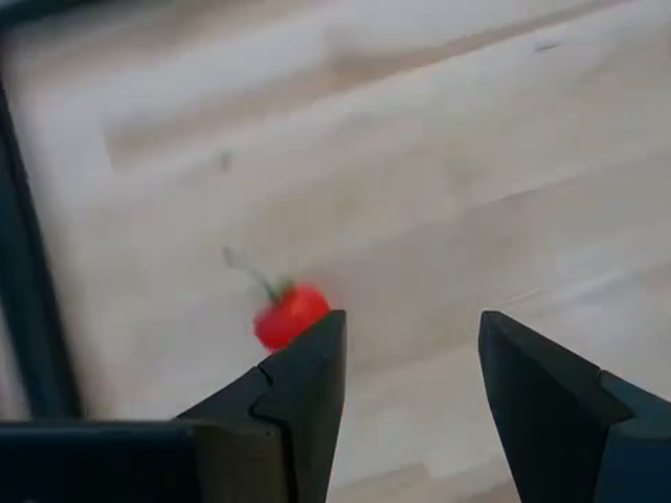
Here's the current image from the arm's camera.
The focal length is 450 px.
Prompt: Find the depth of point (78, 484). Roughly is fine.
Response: around 38 mm

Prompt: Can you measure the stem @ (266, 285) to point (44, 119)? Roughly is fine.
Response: around 169 mm

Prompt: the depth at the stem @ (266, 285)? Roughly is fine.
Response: around 261 mm

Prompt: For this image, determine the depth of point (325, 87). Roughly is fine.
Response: around 265 mm

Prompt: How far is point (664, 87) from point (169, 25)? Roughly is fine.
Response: around 291 mm

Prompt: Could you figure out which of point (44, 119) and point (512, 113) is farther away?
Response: point (44, 119)

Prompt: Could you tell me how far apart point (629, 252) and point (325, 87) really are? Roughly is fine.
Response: around 195 mm

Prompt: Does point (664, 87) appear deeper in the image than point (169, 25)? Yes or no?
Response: no

